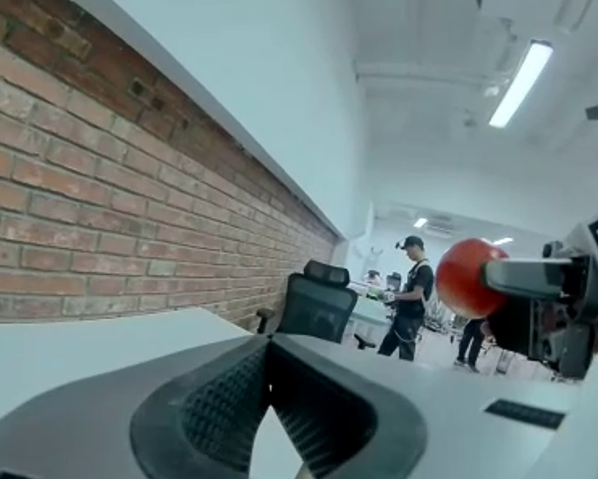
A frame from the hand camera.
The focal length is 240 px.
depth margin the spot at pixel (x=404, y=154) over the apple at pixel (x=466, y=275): 10 feet
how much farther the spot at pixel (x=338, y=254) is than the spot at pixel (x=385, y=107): 2 feet
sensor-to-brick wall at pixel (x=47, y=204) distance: 1 foot
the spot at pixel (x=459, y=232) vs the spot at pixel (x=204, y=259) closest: The spot at pixel (x=204, y=259)
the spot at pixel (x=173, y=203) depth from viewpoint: 2 feet
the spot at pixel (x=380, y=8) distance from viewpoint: 5 feet
